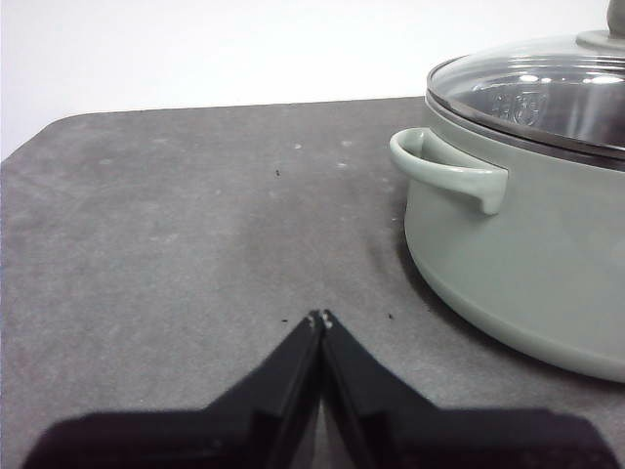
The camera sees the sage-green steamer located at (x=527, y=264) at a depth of 0.226 meters.
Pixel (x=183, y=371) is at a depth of 0.269 meters.
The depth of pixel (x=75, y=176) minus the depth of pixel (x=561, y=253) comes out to 0.303 meters.
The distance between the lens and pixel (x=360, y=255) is 0.369 meters.
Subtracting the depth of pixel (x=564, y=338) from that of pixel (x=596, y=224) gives -0.032 meters.
